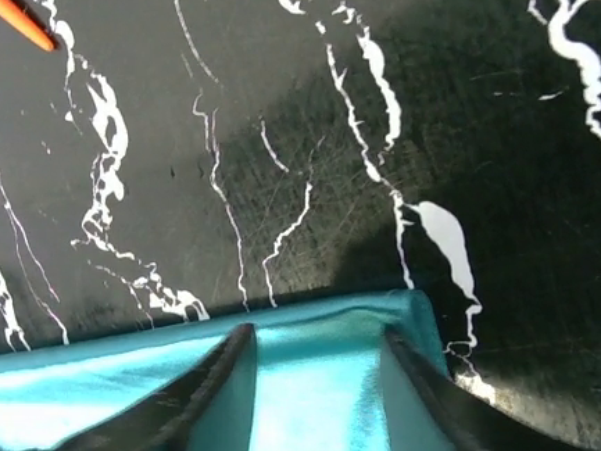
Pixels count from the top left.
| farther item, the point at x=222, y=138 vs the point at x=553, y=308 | the point at x=222, y=138 |
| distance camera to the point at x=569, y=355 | 12cm |
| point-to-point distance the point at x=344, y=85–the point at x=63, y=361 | 19cm |
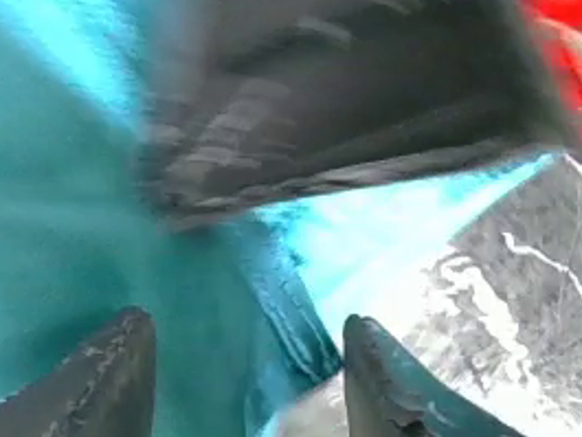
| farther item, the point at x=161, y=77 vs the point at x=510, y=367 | the point at x=510, y=367 |
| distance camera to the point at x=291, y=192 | 14cm |
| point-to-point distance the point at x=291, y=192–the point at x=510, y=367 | 9cm |
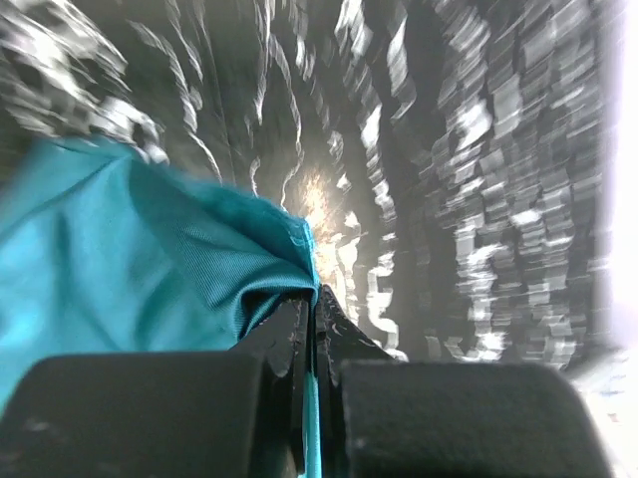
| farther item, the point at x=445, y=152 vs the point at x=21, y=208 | the point at x=445, y=152 |
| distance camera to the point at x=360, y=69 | 32cm |
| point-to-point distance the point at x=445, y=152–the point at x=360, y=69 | 12cm |
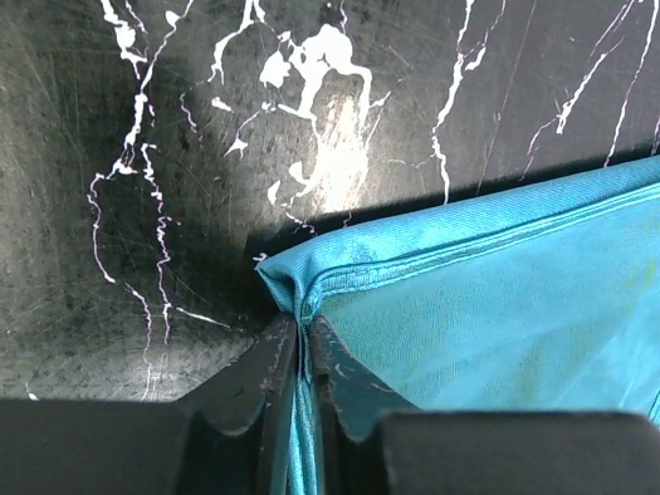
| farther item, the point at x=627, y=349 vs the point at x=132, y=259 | the point at x=627, y=349 |
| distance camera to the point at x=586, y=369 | 24cm |
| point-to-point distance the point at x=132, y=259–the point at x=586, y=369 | 22cm |
